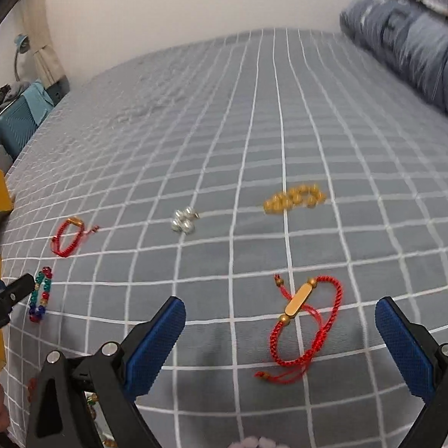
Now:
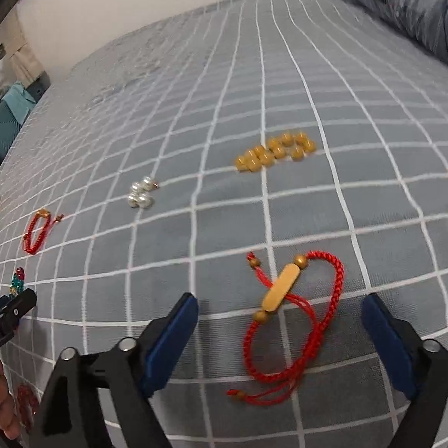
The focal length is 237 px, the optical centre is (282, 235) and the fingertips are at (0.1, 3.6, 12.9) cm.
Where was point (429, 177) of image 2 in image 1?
[410, 223]
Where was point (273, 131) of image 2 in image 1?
[293, 182]
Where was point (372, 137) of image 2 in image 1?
[369, 191]
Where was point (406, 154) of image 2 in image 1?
[395, 204]
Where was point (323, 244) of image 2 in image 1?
[328, 271]
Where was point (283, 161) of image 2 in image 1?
[300, 207]
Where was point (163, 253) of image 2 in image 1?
[205, 270]
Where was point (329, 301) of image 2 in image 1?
[331, 310]
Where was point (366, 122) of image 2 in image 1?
[365, 178]
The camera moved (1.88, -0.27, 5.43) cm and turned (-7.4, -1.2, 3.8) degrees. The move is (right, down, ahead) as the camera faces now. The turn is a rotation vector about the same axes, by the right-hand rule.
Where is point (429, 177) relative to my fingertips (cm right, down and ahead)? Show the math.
Match in image 1: (410, 223)
Lens distortion: too large to triangulate
Estimated depth ≈ 15.1 cm
Right of the camera ≈ 11.1 cm
Down from the camera ≈ -4.4 cm
From the fingertips = (right, down, depth) - fingertips = (11.1, -4.4, 15.1) - (0.1, 3.6, 12.9) = (11.0, -8.0, 2.2) cm
Is that point where the fingertips would close? no
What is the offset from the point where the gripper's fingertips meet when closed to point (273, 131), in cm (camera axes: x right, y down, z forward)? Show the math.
Match in image 1: (293, 182)
Lens distortion: small
Corrected for the turn = (293, 182) rotated by (7.4, 1.2, -3.8) degrees = (294, 148)
Parallax in x = 294 - 273 = 21 px
Pixels from centre = 294 - 282 = 12 px
Depth = (focal length × move right - pixels from centre × move ahead) / parallax = (237 × 1.88 - 12 × 5.43) / 21 = (445.56 - 65.16) / 21 = 380.4 / 21 = 18.1 cm
Right of the camera ≈ -0.7 cm
Down from the camera ≈ -8.5 cm
From the fingertips = (right, down, depth) - fingertips = (-0.7, -8.5, 18.1) - (0.1, 3.6, 12.9) = (-0.8, -12.1, 5.2) cm
Is that point where the fingertips would close? no
